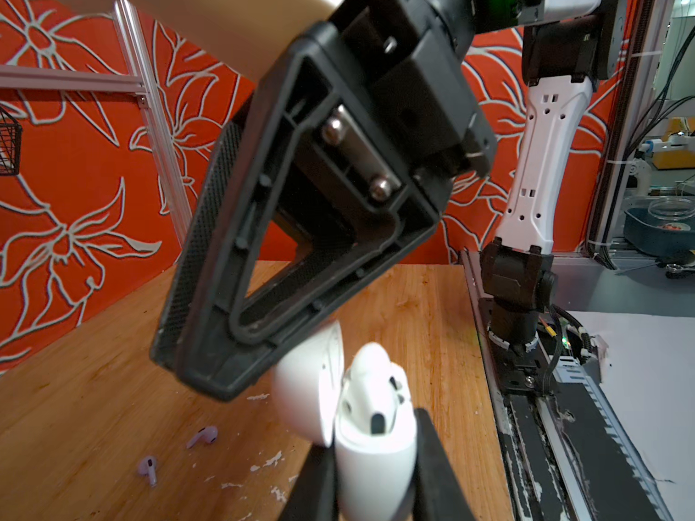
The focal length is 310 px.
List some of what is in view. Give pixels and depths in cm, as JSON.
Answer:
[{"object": "white charging case", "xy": [372, 481], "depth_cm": 6.8}, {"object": "white earbud", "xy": [372, 381], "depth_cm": 7.9}]

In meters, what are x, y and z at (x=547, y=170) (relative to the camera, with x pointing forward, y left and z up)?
(0.346, -0.239, 0.100)

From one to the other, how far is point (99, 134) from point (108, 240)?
20.3 cm

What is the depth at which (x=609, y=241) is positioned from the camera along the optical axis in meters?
0.627

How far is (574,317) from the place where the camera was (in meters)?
0.463

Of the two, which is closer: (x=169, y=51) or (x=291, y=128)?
(x=291, y=128)

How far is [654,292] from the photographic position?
51.7 centimetres

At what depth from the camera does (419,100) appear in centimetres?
8.3

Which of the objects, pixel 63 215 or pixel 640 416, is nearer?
pixel 640 416

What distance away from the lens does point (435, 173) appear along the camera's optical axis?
102mm

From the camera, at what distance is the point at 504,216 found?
387 mm

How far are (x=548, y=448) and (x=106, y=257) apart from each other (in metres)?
0.836

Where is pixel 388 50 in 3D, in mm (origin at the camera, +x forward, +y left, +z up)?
(82, -12, 54)

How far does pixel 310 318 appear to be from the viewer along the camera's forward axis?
0.288 feet

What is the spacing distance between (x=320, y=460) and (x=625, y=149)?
30.36 inches

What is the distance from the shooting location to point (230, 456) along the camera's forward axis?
1.155 feet

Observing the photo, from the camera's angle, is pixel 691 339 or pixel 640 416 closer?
pixel 640 416

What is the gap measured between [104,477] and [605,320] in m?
0.690
